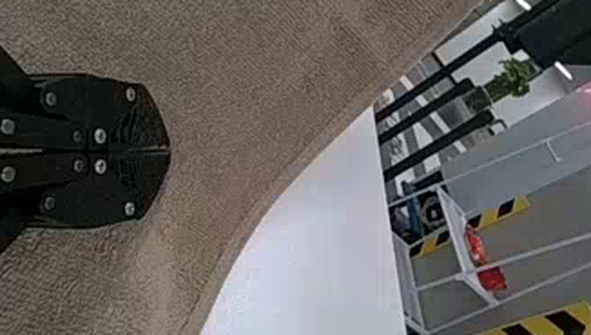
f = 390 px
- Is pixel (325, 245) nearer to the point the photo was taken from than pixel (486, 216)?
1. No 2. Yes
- 2
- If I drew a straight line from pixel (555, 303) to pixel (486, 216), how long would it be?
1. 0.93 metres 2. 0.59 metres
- 2
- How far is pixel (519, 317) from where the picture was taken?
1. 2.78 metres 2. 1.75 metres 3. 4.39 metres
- 2
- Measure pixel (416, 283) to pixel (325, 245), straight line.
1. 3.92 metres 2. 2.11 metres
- 2
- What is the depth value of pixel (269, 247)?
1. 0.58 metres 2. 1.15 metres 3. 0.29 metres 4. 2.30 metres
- 3
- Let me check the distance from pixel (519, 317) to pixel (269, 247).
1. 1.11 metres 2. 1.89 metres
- 2
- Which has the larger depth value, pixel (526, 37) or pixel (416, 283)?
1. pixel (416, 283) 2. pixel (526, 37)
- 1
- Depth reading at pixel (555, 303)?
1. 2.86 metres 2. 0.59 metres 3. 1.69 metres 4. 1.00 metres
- 3
